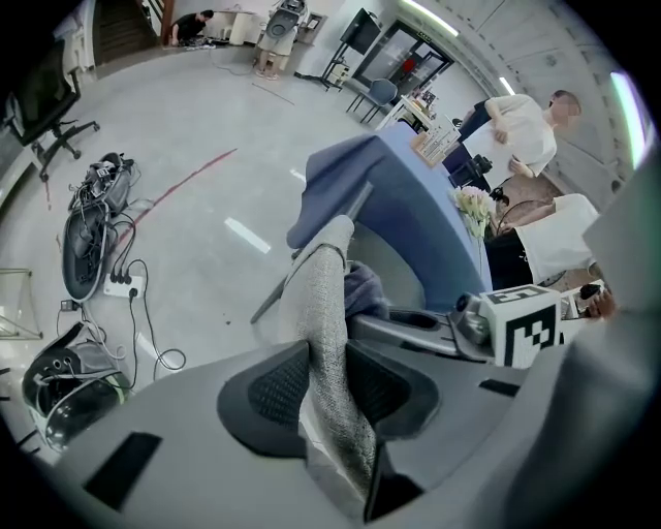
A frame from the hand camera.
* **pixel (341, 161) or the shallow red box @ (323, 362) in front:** not in the image
